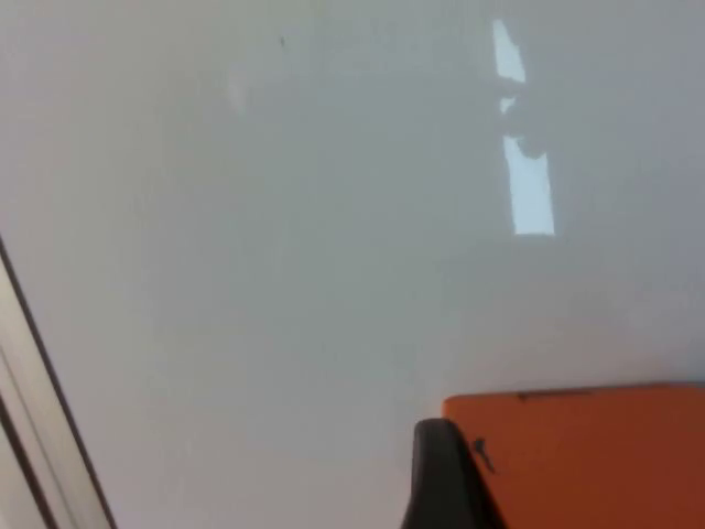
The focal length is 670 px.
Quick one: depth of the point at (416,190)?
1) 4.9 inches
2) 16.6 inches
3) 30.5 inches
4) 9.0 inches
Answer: 1
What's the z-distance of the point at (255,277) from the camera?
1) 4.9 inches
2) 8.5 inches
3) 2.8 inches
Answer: 1
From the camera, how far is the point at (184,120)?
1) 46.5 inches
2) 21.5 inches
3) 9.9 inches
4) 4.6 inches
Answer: 4
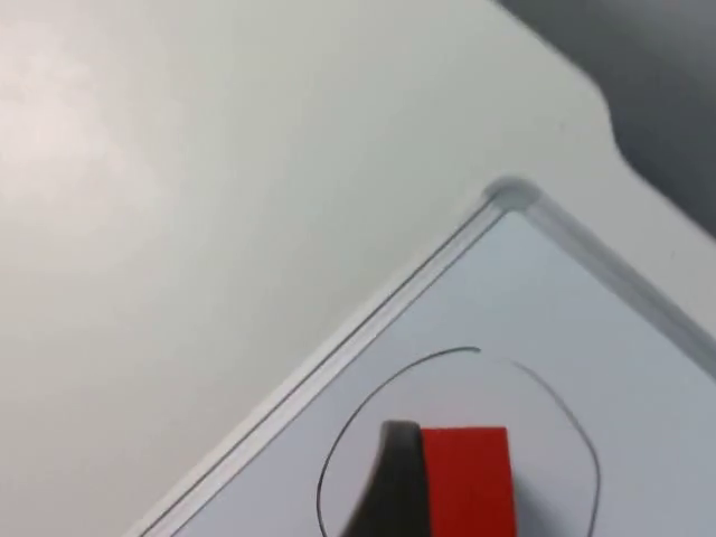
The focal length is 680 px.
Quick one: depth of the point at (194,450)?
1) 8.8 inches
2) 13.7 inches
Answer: 2
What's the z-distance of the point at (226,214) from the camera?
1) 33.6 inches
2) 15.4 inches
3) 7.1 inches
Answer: 2
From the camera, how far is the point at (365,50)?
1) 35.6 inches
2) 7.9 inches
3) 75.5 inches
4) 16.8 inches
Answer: 4
